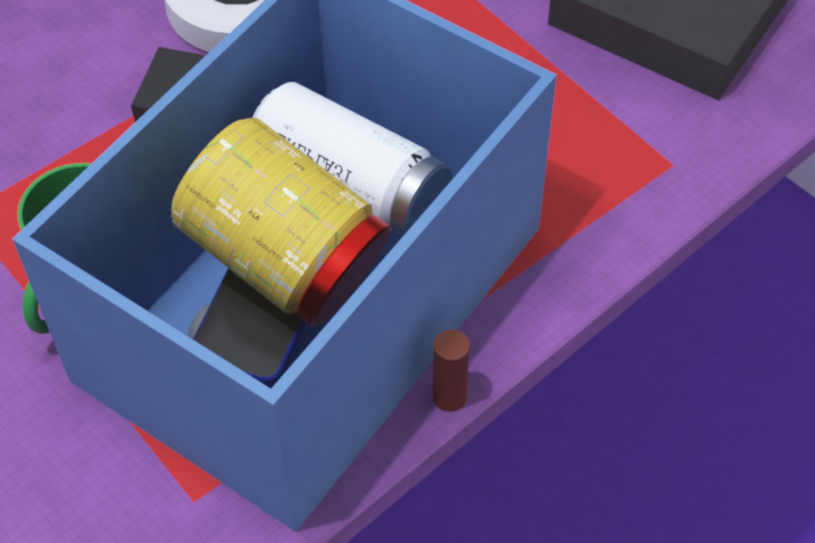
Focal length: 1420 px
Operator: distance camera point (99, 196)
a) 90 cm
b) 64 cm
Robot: a)
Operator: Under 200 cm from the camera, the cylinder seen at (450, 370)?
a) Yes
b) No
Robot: a)
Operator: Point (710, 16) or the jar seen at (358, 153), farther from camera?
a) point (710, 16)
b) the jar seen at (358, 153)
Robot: a)
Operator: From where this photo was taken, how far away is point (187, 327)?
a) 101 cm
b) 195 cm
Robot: a)
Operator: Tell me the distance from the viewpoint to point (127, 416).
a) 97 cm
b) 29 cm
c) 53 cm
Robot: a)
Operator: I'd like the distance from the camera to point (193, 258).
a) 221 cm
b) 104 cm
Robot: b)
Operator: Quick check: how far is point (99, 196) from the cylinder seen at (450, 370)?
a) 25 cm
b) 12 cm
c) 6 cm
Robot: a)
